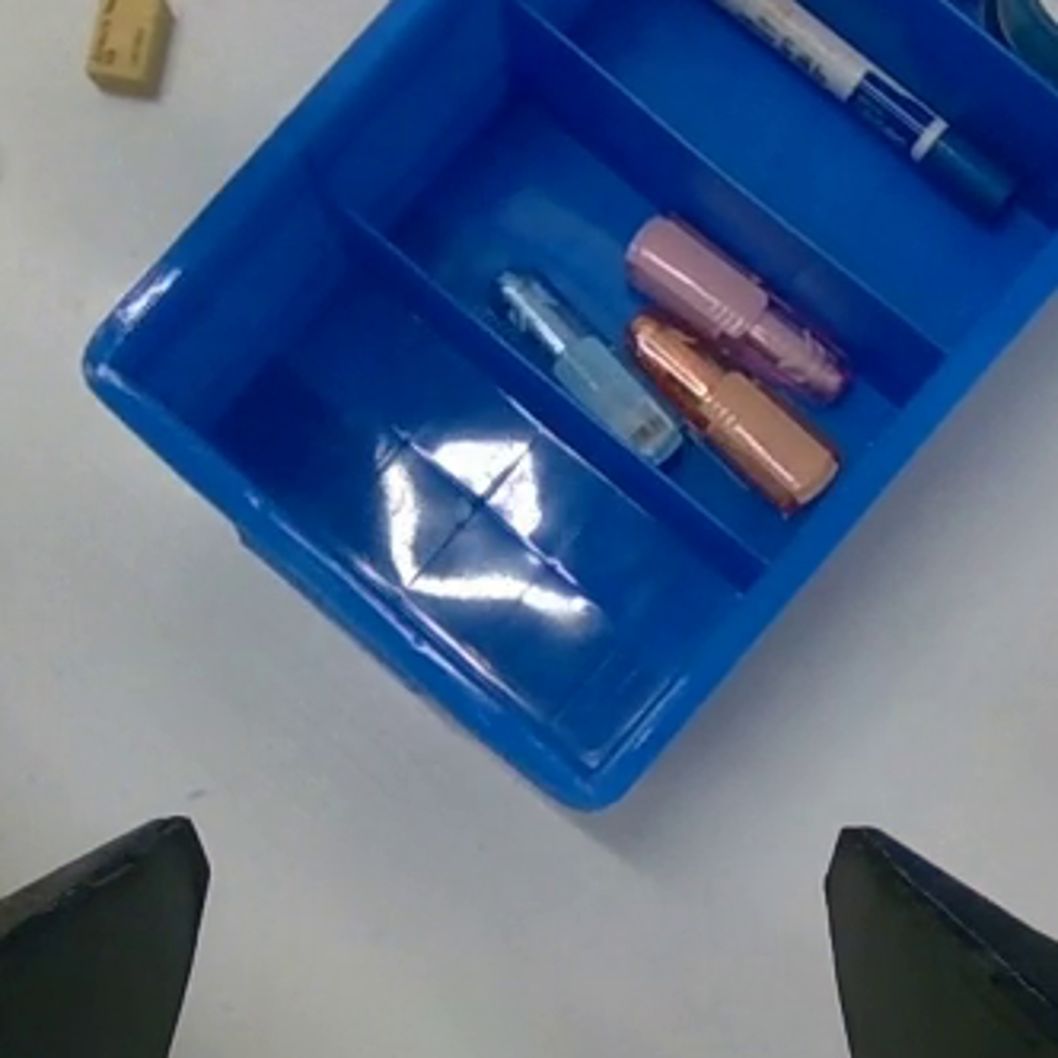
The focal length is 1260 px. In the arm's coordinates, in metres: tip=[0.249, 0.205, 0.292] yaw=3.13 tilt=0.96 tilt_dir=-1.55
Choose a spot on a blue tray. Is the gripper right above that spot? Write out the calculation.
Blue tray: at (546, 94)
Going straight down, the gripper lands at: (581, 823)
Gap right in the picture ≈ -0.012 m
Gap up in the picture ≈ 0.242 m
Picture right, in the arm's axes = (cos(yaw), sin(yaw)) = (cos(3.13), sin(3.13)) = (-1.000, 0.012)
Picture up, in the arm's axes = (-sin(yaw), cos(yaw)) = (-0.012, -1.000)
Move = gap right · picture right + gap up · picture up = -0.012 · (-1.000, 0.012) + 0.242 · (-0.012, -1.000) = (0.009, -0.242) m
New position = tip + move = (0.249, 0.205) + (0.009, -0.242) = (0.258, -0.037) m
Distance to move = √(0.009² + (-0.242)²) = 0.242 m
Lined up (within 0.02 m)? 0.242 ≥ 0.02, so no
